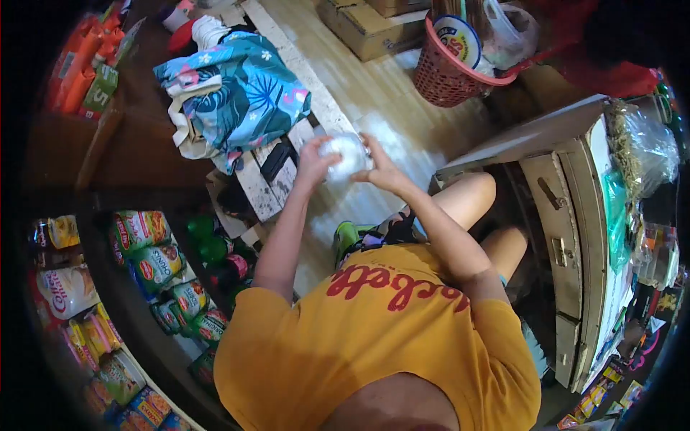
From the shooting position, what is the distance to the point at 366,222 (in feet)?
3.113

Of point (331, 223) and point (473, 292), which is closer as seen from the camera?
point (473, 292)

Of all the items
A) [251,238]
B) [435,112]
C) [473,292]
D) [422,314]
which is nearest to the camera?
[422,314]

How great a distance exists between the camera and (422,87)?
83.5 cm

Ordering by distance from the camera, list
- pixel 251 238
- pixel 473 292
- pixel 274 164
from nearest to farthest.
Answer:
pixel 473 292, pixel 274 164, pixel 251 238

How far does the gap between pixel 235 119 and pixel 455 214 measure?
56.9cm

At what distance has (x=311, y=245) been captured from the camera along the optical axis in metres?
0.956

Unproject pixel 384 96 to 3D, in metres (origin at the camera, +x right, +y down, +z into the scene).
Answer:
(0.123, -0.539, 0.906)

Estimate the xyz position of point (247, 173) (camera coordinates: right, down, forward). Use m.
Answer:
(-0.323, -0.121, 0.585)

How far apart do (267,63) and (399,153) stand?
2.163ft

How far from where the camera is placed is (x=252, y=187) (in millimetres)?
590

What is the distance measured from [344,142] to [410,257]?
26.7 centimetres

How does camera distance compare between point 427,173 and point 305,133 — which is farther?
point 427,173

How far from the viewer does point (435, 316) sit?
0.719 feet

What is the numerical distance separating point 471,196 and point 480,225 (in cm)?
59.2

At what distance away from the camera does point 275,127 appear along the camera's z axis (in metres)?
0.544

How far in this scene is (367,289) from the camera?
0.864ft

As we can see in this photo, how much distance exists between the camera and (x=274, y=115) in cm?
51.9

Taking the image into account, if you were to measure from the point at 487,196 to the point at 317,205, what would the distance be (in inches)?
26.31

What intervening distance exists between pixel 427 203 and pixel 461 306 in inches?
7.44

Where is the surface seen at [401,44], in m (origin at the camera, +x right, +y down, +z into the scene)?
(0.214, -0.817, 0.814)

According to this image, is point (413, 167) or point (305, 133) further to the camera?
point (413, 167)

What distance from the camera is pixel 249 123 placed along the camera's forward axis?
0.471m
